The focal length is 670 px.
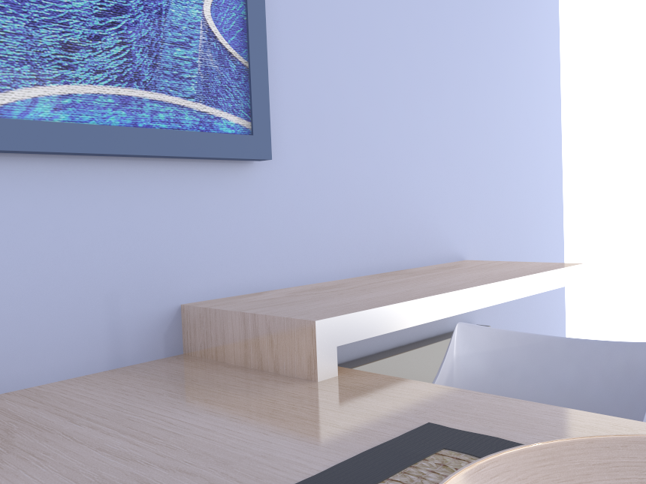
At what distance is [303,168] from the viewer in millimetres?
1926

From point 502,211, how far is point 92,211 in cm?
180

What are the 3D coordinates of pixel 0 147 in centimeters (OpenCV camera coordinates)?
(-60, -18, 125)

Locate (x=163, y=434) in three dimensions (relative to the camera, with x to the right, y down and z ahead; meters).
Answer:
(-0.25, 0.30, 1.04)

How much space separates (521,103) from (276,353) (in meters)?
1.95

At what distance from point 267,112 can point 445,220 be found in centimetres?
98

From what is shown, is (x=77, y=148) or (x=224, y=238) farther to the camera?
(x=224, y=238)

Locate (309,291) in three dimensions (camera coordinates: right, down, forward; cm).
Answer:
(-4, 13, 178)

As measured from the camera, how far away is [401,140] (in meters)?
2.26

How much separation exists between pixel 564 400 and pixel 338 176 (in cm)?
96

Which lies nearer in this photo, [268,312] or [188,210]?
[268,312]

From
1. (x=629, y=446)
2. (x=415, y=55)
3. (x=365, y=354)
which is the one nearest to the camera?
(x=629, y=446)

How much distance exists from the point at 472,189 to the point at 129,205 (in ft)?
4.88

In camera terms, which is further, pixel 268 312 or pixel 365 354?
pixel 365 354

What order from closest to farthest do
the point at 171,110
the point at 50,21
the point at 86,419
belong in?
the point at 86,419, the point at 50,21, the point at 171,110

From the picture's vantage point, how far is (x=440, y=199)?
244cm

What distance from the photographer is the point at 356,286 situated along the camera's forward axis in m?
1.86

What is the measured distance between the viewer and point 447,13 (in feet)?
8.07

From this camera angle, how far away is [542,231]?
3.03m

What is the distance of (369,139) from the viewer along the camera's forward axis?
214 cm

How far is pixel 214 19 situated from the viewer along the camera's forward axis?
5.29 feet

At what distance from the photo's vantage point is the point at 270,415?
112cm

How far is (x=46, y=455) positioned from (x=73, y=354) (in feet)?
1.59
